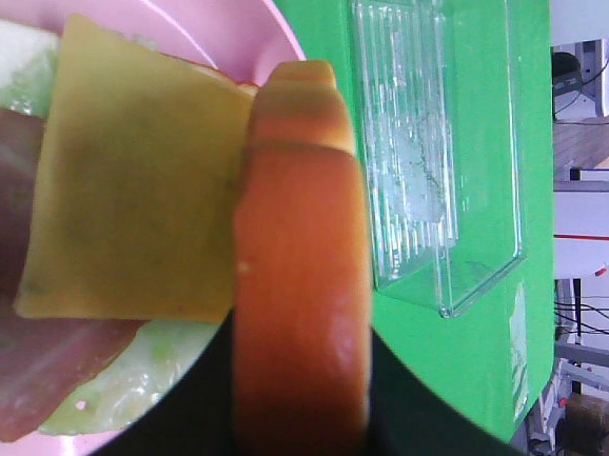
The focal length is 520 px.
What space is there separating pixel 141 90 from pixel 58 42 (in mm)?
24

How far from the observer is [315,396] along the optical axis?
68mm

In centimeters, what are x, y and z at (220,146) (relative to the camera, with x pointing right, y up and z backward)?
(-2.8, 2.7, -17.3)

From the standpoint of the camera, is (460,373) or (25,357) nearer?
(25,357)

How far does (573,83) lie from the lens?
10.437 ft

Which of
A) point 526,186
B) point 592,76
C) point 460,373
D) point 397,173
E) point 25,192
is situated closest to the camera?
point 25,192

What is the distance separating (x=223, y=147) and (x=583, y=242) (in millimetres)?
1872

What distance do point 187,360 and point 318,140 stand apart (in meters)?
0.121

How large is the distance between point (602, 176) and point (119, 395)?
14.526 feet

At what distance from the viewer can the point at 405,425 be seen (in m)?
0.073

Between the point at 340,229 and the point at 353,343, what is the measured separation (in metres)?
0.015

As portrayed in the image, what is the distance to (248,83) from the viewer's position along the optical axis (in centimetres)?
20.1

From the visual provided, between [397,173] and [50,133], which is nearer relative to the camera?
[50,133]

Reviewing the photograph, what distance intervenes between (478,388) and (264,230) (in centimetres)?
45.4

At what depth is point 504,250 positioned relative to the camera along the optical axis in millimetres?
389

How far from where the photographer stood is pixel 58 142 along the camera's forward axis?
133mm

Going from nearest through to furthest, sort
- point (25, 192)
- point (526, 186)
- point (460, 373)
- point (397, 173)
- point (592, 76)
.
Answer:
point (25, 192) → point (397, 173) → point (460, 373) → point (526, 186) → point (592, 76)

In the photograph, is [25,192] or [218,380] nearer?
[218,380]

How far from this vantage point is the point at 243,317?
68 millimetres

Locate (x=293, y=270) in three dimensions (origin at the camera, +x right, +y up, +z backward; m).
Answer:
(-0.001, -0.005, -0.067)

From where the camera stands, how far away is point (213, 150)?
0.170 metres

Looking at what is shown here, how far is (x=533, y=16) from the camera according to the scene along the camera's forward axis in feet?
1.769

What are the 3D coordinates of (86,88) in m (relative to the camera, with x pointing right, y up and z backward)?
(-0.059, 0.037, -0.138)
